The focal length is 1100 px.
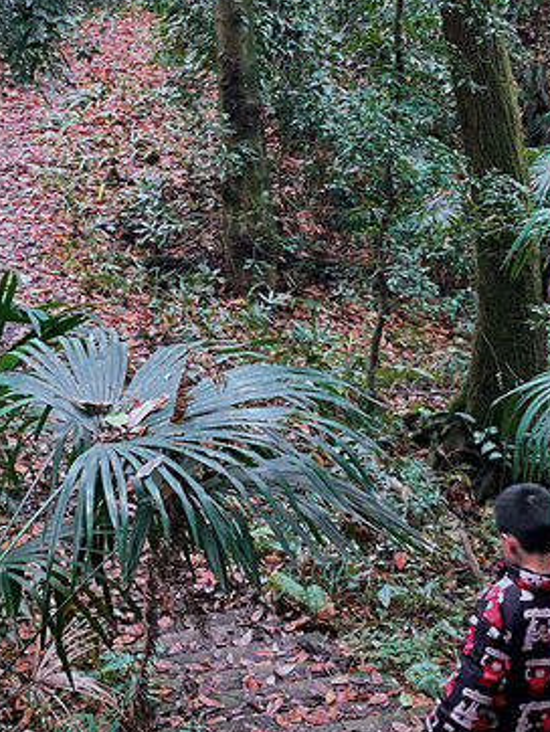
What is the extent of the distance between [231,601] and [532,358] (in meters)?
2.87

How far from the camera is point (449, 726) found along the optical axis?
3.37m

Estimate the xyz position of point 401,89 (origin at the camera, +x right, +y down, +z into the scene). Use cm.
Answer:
(81, -176, 688)

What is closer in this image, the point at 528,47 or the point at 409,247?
the point at 409,247

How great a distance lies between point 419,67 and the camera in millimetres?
7008

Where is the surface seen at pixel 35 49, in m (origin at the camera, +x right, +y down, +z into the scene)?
(-1.52, -2.00, 6.70)

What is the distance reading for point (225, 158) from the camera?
8896 millimetres

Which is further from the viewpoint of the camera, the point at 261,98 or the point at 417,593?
the point at 261,98

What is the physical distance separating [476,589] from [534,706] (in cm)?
272

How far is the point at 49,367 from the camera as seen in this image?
2743mm

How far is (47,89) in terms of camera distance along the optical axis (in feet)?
38.6

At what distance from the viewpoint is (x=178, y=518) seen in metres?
2.49

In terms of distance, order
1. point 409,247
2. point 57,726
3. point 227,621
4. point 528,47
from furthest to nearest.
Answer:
point 528,47
point 409,247
point 227,621
point 57,726

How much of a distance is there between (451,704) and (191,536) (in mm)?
1260

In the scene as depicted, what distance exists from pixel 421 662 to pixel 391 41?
389cm

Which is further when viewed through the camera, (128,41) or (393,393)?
(128,41)

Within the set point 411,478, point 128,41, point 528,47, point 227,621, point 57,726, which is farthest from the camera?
point 128,41

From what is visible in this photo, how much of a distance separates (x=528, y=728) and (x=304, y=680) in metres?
1.78

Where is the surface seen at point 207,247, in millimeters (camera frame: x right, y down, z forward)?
(-602, -1054, 9696)

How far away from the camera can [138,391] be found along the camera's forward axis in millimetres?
2684

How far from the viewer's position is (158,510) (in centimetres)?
229

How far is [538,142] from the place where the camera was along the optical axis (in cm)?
1044

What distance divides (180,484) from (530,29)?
30.5 feet
